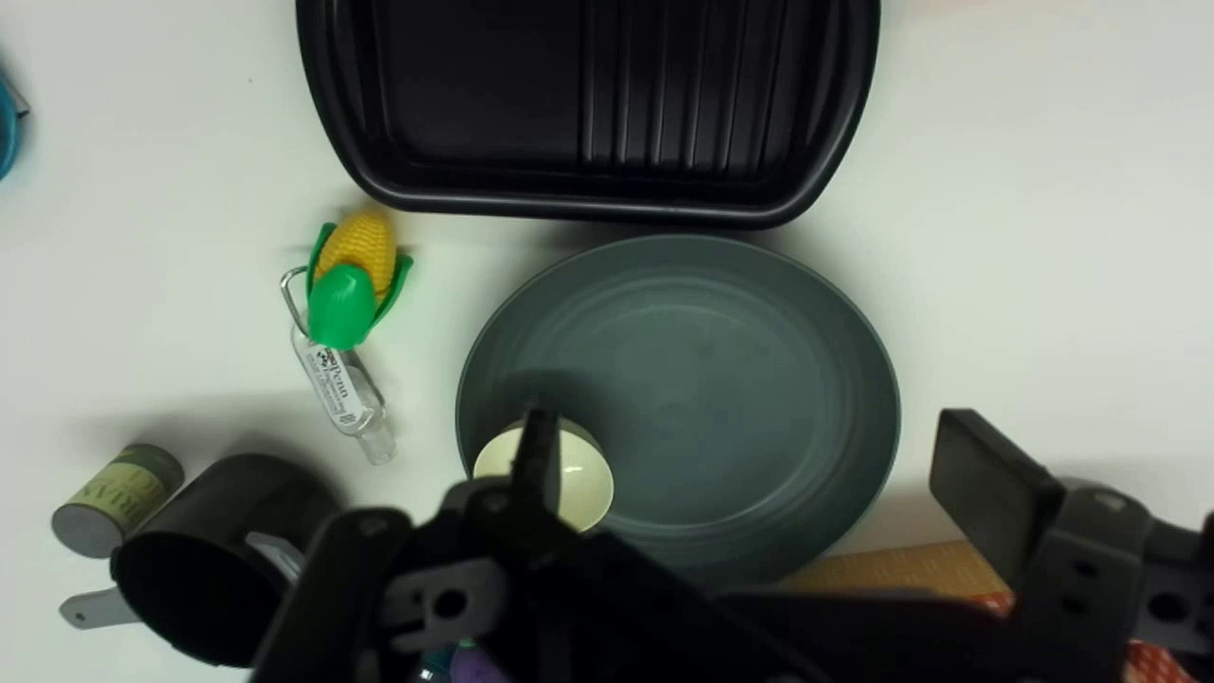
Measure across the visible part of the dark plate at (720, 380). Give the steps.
Real size ≈ 24.2 cm
Opposite edges: (501, 304), (883, 487)
Apparent size = √((883 − 501)² + (487 − 304)²) = 424 px
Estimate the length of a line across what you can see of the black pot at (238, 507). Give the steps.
Real size ≈ 12.8 cm
Opposite edges: (163, 638), (270, 456)
Apparent size = √((270 − 163)² + (638 − 456)²) = 211 px
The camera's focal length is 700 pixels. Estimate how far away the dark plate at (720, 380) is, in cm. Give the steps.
Distance = focal length × real size ÷ apparent size = 700 × 24.2 ÷ 424 = 40.0 cm
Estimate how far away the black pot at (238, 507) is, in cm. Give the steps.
Distance = focal length × real size ÷ apparent size = 700 × 12.8 ÷ 211 = 42.5 cm
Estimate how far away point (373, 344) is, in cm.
42.0
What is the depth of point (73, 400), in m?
0.452
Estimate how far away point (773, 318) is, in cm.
39.2
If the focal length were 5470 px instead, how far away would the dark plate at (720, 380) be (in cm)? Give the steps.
Distance = focal length × real size ÷ apparent size = 5470 × 24.2 ÷ 424 = 312.2 cm
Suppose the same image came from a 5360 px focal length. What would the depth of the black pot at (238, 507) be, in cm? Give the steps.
Distance = focal length × real size ÷ apparent size = 5360 × 12.8 ÷ 211 = 325.2 cm
